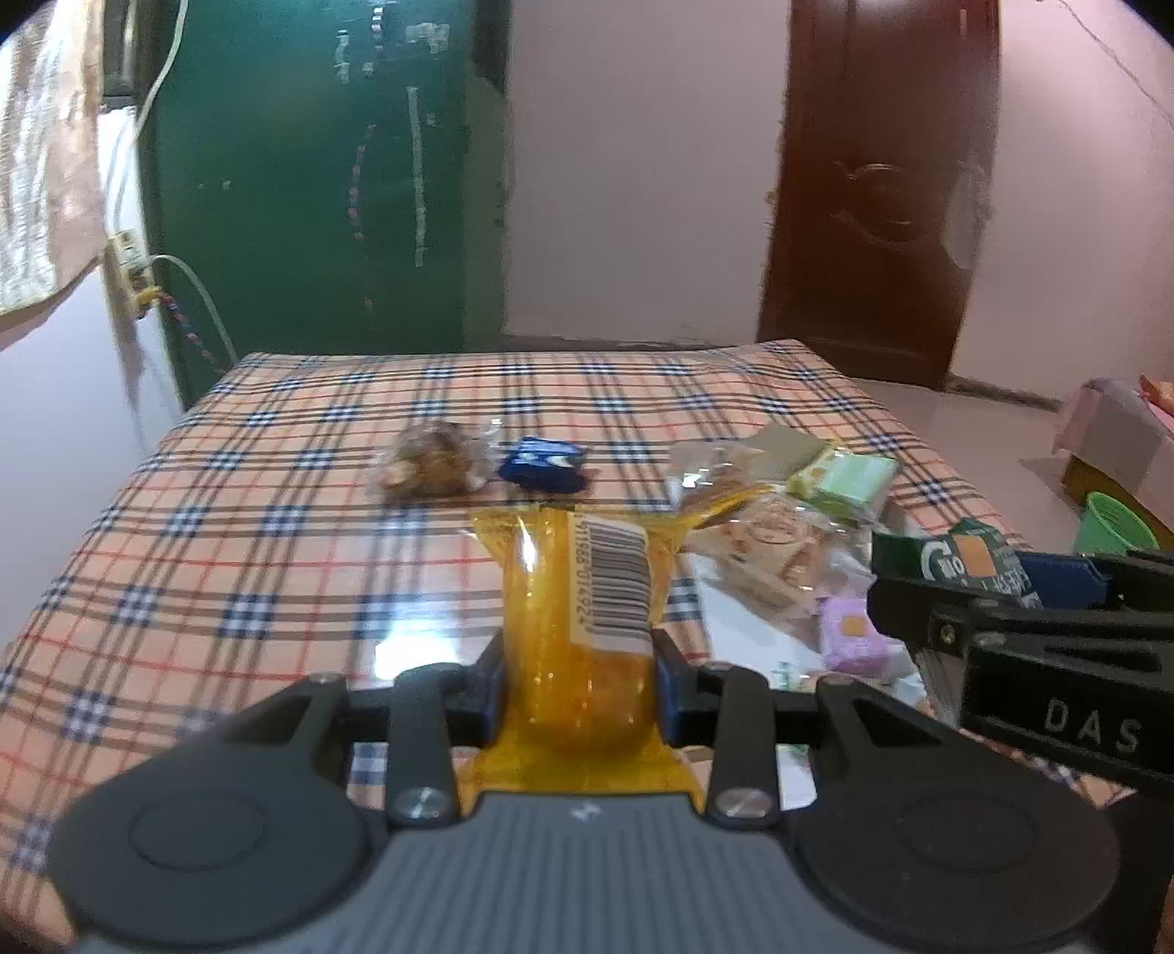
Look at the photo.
- the blue packet at pixel x=536, y=465 major axis length: 6.1 centimetres
- depth reading for the blue packet at pixel x=536, y=465: 42.4 centimetres
- the blue packet at pixel x=536, y=465 width: 4.3 centimetres
- the green packet at pixel x=976, y=558 depth: 13.9 centimetres
- range to the yellow packet at pixel x=585, y=581: 13.4 centimetres
